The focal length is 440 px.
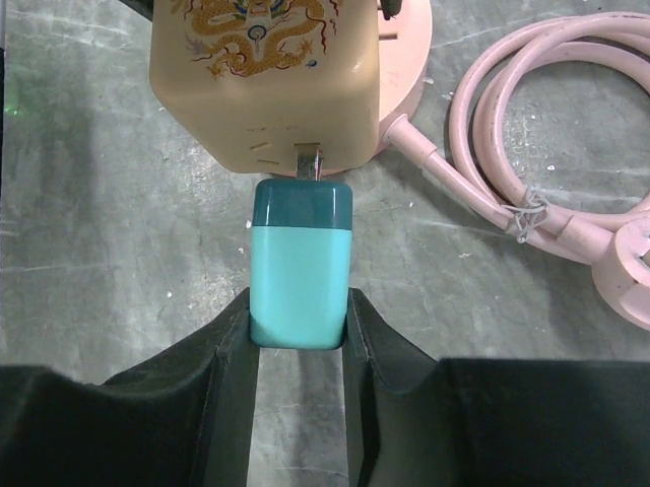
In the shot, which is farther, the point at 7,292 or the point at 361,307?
the point at 7,292

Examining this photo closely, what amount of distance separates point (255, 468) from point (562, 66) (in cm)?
20.6

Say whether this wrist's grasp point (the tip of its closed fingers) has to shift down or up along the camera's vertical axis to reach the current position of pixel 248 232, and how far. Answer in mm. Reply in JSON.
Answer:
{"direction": "up", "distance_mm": 22}

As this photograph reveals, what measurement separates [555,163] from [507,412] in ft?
0.564

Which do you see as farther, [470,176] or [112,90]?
[112,90]

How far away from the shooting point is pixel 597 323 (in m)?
0.166

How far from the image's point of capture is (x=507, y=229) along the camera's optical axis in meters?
0.166

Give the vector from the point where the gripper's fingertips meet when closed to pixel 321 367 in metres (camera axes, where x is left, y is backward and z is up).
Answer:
(-0.005, -0.025, -0.031)

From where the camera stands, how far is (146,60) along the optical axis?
20.7cm

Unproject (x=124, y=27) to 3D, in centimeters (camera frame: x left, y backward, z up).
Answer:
(9.8, -21.2, 10.5)

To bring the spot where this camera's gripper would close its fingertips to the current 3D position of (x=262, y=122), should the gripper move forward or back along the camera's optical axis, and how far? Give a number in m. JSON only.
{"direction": "back", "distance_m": 0.036}

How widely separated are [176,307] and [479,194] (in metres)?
0.131

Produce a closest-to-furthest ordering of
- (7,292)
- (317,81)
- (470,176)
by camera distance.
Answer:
1. (317,81)
2. (470,176)
3. (7,292)

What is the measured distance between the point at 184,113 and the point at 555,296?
0.482 feet

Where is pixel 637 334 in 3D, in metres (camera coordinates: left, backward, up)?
(-0.116, -0.164, -0.034)

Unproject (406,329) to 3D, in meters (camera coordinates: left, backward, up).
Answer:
(-0.032, -0.173, -0.034)

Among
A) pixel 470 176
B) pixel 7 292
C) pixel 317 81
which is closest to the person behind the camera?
pixel 317 81

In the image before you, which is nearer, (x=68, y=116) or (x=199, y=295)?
(x=199, y=295)

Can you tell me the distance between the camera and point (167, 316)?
7.27 inches

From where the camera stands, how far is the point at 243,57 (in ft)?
0.330

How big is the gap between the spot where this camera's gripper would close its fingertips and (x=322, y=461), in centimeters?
6.8

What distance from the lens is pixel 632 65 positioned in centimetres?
17.7

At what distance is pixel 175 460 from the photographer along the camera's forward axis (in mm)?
57

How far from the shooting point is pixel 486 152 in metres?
0.171

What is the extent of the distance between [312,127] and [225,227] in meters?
0.085

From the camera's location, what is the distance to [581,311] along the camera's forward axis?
167 mm

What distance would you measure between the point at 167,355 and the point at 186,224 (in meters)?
0.112
